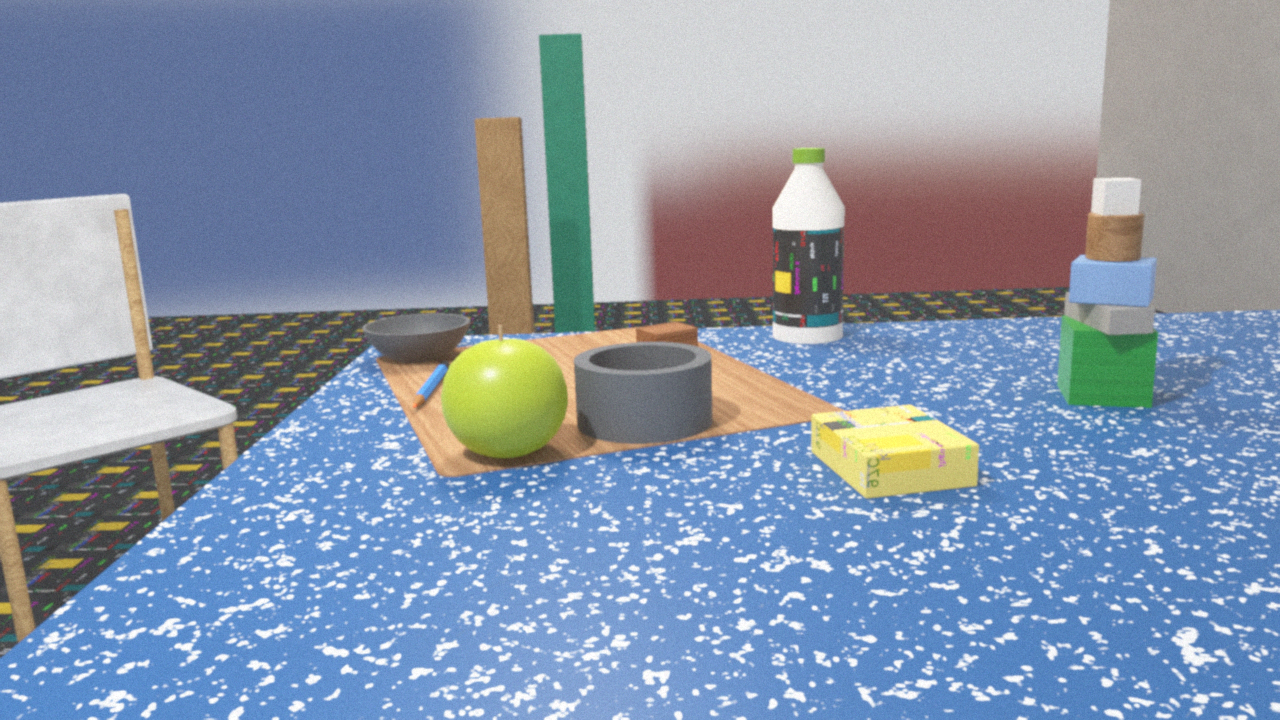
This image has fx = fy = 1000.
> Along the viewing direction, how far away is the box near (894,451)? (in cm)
56.2cm.
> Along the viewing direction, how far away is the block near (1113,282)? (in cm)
70.3cm.
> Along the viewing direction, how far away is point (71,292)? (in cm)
201.0cm.
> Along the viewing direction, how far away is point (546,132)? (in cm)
365.0cm.
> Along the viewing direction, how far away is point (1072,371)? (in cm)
71.9cm.
